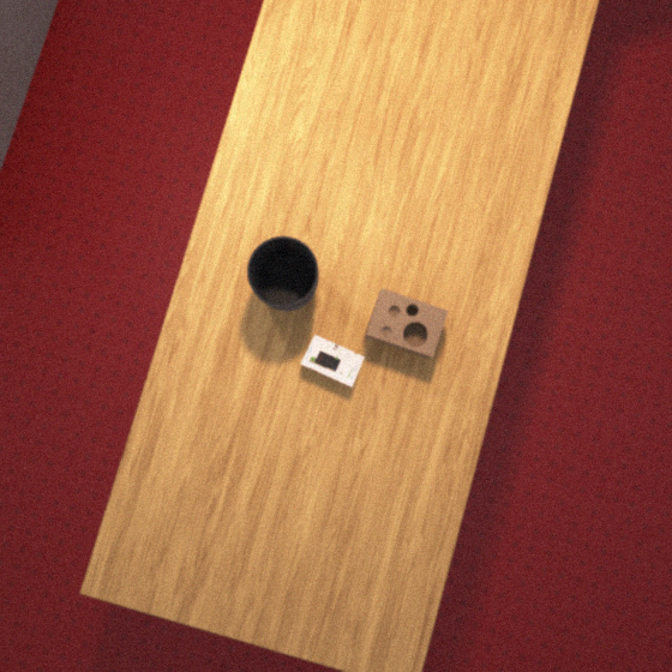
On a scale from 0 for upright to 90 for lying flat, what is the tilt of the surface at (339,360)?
61°
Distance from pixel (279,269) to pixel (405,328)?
22.1 cm
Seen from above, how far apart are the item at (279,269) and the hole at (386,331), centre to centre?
17.3 cm
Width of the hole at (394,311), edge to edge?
1.8 cm
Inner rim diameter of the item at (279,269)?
9.7 cm
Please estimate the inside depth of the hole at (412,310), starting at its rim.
2.3 cm
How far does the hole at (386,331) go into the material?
0.6 cm
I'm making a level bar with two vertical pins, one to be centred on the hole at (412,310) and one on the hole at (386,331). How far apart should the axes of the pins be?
5.1 cm
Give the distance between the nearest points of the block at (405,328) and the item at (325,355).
2.8 cm
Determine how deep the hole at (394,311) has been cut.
0.8 cm
